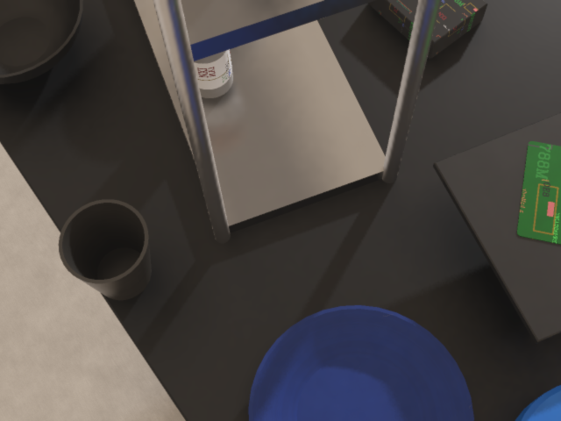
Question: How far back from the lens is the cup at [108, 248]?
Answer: ~67.5 cm

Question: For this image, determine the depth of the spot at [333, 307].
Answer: ~65.9 cm

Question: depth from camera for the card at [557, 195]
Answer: ~62.8 cm

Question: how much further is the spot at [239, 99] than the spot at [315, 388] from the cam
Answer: ~9.9 cm

